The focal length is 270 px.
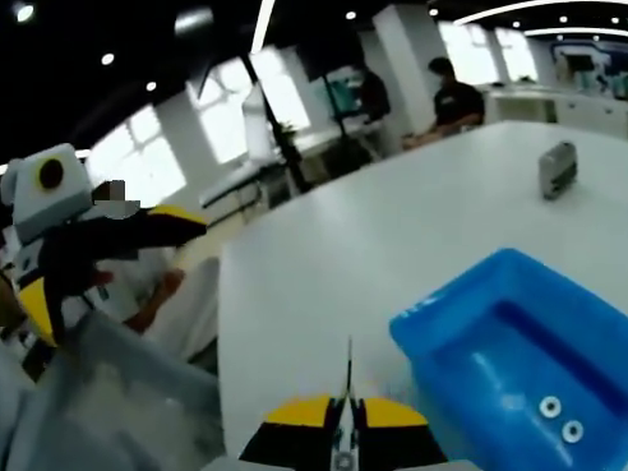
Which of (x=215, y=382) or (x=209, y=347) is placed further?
(x=209, y=347)

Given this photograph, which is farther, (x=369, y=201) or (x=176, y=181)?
(x=176, y=181)

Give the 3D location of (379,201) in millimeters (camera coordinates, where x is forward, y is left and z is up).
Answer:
(503, -124, 67)

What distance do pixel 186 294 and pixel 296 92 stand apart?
12.609 feet

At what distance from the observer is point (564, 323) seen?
12.1 centimetres

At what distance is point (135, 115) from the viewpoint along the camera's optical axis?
10.721 feet

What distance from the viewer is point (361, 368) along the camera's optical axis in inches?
7.87

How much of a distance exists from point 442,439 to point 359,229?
33.6cm

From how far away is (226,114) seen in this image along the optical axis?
12.021 ft

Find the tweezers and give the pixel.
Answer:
(347, 369)

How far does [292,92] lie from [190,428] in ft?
14.298

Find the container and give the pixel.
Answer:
[493,360]

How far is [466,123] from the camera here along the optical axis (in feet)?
5.470

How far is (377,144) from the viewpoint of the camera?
2.255 metres

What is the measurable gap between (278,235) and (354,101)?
1.506 metres

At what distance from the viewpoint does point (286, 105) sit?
384.1 centimetres

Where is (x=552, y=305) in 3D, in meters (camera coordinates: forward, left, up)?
(0.133, -0.169, -0.046)

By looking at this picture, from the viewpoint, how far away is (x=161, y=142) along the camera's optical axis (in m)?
3.534

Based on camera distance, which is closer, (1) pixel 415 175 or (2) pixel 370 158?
(1) pixel 415 175
